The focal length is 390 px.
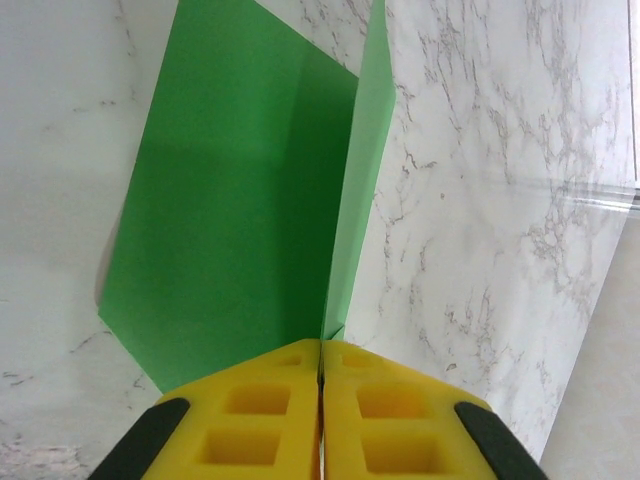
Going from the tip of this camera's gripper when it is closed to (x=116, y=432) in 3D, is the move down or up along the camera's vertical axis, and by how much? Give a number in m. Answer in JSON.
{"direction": "down", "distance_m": 0.028}

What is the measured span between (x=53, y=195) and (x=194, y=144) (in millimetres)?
38

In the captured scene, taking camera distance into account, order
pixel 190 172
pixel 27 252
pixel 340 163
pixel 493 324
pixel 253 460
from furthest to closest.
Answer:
pixel 493 324 → pixel 340 163 → pixel 190 172 → pixel 27 252 → pixel 253 460

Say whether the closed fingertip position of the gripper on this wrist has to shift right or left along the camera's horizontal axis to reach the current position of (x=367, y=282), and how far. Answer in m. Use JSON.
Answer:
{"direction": "right", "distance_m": 0.022}

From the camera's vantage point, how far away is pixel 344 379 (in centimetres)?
7.1

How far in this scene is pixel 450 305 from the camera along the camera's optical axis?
249 millimetres

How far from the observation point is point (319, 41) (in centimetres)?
13.7

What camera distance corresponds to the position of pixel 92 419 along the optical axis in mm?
110

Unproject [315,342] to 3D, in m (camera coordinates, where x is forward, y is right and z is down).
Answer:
(0.088, -0.001, 0.023)

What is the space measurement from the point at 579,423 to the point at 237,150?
26.36 inches

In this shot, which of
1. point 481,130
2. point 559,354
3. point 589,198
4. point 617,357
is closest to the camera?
point 481,130

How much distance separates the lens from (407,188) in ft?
0.627

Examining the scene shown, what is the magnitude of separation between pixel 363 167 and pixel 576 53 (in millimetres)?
268

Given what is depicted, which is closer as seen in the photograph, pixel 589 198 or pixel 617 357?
pixel 589 198

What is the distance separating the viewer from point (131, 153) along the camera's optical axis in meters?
0.103

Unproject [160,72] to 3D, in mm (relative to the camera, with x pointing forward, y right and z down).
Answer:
(103, -42, -44)

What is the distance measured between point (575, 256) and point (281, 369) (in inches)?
18.75

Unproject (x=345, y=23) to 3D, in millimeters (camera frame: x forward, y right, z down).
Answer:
(143, 10, -79)

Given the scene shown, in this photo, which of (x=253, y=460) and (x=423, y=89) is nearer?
(x=253, y=460)

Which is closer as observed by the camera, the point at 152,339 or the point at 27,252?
the point at 27,252

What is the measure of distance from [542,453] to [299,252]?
0.625 m

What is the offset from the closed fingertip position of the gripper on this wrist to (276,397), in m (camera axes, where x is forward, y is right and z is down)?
(-0.023, -0.009, 0.000)

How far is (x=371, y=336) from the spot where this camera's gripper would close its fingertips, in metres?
0.106

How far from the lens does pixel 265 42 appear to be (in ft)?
0.400

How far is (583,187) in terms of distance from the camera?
1.336ft

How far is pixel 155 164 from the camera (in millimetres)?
107

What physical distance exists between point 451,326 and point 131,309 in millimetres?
206
